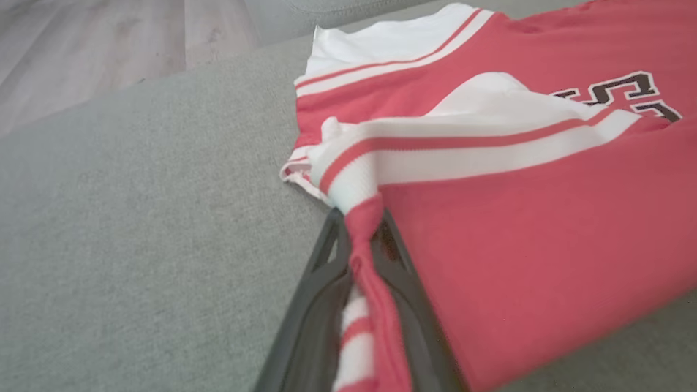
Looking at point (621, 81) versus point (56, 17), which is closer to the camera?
point (621, 81)

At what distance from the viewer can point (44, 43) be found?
157.4 cm

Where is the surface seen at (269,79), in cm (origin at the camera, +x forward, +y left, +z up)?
(27.8, 6.1, 9.1)

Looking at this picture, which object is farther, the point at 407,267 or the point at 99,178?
the point at 99,178

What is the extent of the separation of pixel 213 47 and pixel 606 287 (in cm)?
138.9

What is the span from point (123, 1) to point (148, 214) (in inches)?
86.38

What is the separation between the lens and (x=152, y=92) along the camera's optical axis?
0.308 metres

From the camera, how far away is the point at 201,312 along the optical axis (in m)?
0.147

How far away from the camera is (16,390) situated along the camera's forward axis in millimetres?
140

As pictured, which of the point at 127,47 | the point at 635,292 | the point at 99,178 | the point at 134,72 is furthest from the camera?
the point at 127,47

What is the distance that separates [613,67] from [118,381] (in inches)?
11.92

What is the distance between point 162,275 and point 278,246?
54 mm

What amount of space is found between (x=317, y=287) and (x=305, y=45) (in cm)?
28.6

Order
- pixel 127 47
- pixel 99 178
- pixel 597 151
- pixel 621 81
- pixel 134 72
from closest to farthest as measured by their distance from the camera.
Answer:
1. pixel 597 151
2. pixel 621 81
3. pixel 99 178
4. pixel 134 72
5. pixel 127 47

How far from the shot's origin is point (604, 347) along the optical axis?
121 millimetres

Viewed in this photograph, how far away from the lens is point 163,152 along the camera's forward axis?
0.759 ft

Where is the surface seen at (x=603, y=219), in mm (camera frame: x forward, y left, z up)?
(124, -92, -9)

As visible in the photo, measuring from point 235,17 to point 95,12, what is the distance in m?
0.914

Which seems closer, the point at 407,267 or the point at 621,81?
the point at 407,267

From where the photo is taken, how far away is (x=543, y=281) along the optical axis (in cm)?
11.4

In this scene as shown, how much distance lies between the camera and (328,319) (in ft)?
0.233

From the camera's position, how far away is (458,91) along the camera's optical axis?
0.656 ft

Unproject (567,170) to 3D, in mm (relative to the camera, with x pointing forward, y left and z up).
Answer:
(140, -88, 10)
